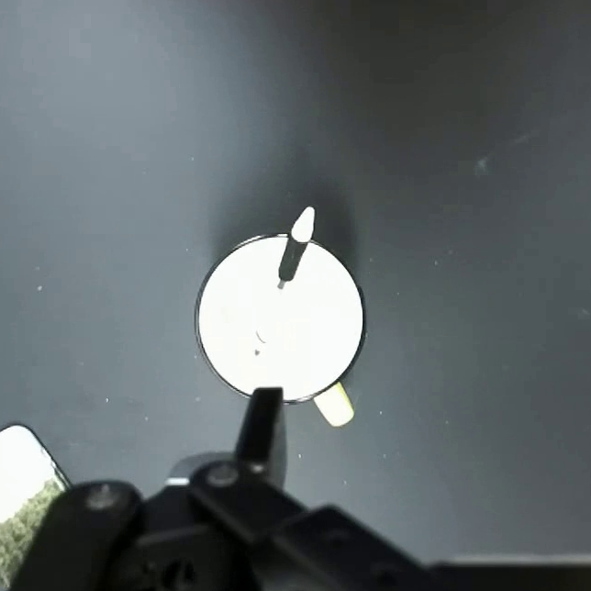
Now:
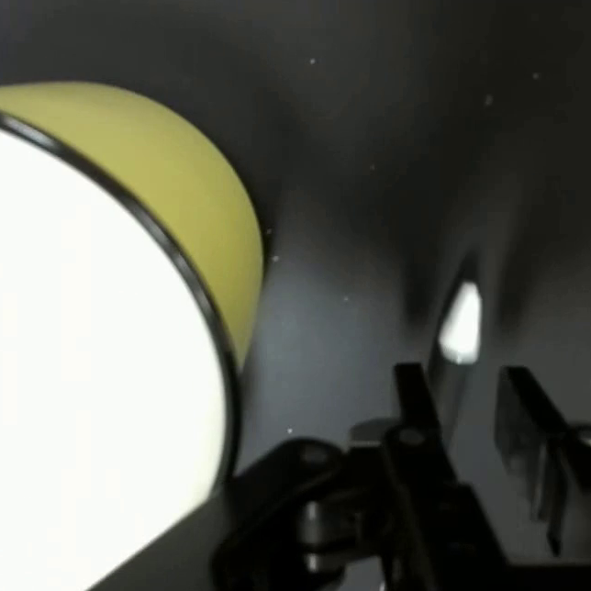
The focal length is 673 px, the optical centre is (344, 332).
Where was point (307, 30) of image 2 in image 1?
[369, 250]
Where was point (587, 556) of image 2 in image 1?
on the gripper
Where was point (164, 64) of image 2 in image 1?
hidden
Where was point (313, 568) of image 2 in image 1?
on the gripper
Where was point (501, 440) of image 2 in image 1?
on the gripper
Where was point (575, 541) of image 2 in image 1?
on the gripper
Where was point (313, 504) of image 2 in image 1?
on the gripper
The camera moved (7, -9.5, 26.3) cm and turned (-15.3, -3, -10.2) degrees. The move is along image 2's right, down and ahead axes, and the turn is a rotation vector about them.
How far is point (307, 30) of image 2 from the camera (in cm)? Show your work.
Match in image 1: (369, 250)
Lens distortion: small
Corrected for the turn = (369, 250) rotated by (15.3, 3, 10.2) degrees = (440, 67)
Shift in x = 440 - 307 = 133 px
Pixels from centre = 440 - 344 = 96 px
Depth = (focal length * move right - pixels from centre * move ahead) / shift = (673 * 7 - 96 * 26.3) / 133 = (4711 - 2524.8) / 133 = 2186.2 / 133 = 16.4 cm
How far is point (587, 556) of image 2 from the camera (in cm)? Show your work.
Match in image 1: it moves with the camera, so can't triangulate
Depth ≈ 10.7 cm
